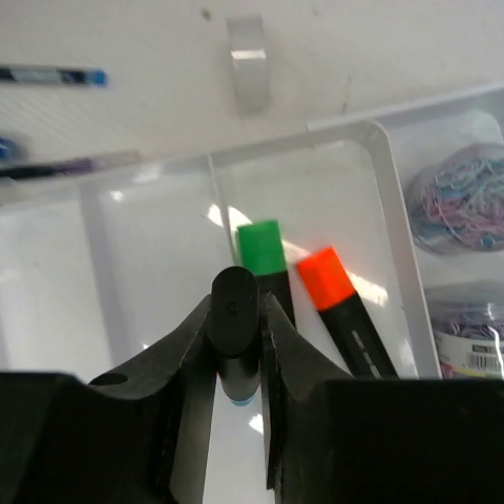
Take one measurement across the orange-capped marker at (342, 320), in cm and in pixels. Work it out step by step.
Physical span ≈ 2.7 cm
Endpoints: (326, 329), (366, 309)
Span in pixels = √((366 − 326)² + (329 − 309)²) = 45 px
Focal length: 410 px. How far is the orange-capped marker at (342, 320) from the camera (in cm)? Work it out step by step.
Distance from the camera = focal length × physical span ÷ span in pixels = 410 × 2.7 ÷ 45 = 24.6 cm
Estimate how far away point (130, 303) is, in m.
0.266
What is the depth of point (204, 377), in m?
0.103
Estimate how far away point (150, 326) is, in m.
0.266
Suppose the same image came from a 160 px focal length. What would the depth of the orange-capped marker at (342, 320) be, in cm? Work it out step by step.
Distance from the camera = focal length × physical span ÷ span in pixels = 160 × 2.7 ÷ 45 = 9.6 cm
